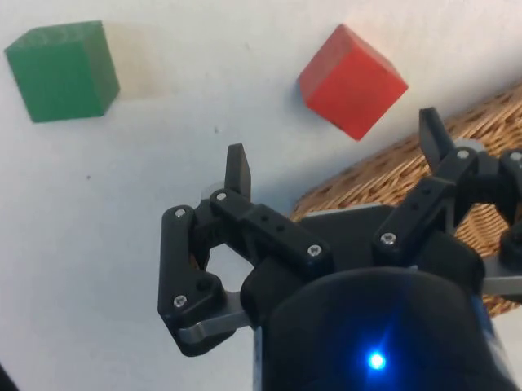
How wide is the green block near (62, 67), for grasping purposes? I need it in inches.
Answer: 2.5 inches
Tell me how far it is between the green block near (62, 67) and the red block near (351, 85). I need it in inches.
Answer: 7.1 inches
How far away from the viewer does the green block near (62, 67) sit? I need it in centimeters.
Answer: 31.0 centimeters
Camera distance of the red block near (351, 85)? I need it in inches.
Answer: 12.4 inches
